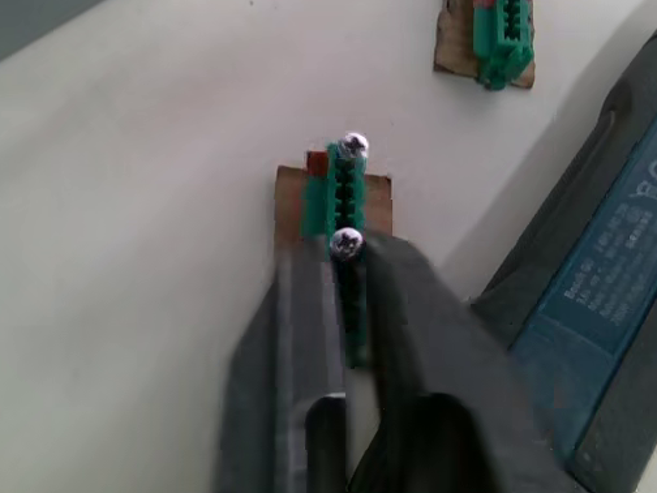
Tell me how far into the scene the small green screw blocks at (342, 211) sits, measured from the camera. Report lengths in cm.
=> Looks like 10.8 cm.
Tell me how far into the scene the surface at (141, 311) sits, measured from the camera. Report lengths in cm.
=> Looks like 11.4 cm.
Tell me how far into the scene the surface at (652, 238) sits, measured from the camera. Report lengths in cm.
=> Looks like 9.5 cm.
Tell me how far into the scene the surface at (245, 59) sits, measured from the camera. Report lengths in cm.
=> Looks like 13.3 cm.
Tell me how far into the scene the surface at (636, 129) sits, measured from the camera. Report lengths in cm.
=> Looks like 10.7 cm.
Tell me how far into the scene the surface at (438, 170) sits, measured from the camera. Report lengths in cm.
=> Looks like 12.8 cm.
